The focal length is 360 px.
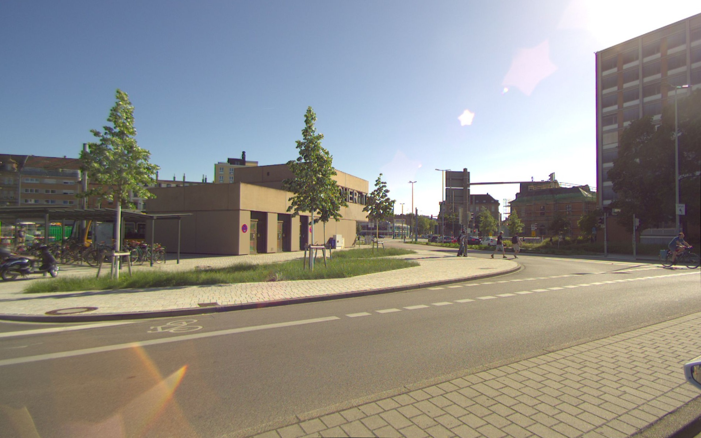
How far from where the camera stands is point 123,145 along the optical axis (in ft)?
36.5

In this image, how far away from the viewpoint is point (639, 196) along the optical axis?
151 ft

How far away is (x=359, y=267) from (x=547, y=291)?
21.8 ft

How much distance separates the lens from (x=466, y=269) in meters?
13.4

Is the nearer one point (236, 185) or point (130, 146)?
point (130, 146)

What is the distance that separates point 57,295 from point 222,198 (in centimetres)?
1560

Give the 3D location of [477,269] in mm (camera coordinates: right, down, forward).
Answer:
(4653, 1717, 13417)

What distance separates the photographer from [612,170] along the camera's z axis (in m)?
46.6

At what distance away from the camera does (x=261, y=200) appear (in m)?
25.2

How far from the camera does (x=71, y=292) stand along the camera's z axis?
347 inches

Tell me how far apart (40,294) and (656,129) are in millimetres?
55857

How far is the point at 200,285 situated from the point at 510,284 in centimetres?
855

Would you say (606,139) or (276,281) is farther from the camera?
(606,139)

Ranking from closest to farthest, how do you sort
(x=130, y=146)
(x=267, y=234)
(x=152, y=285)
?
(x=152, y=285), (x=130, y=146), (x=267, y=234)

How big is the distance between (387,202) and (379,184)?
147 centimetres

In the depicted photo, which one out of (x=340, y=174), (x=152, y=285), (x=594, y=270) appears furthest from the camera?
(x=340, y=174)

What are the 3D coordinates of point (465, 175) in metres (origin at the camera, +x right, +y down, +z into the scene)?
(8.36, -3.34, 26.68)

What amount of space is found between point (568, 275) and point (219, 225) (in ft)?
65.3

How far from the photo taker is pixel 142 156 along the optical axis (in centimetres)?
1147

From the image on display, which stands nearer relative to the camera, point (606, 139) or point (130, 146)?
point (130, 146)

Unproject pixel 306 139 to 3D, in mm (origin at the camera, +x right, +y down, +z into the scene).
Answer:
(-1790, -3049, 13944)

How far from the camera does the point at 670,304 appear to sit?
7113 mm

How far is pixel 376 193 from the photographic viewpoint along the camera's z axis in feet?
88.5
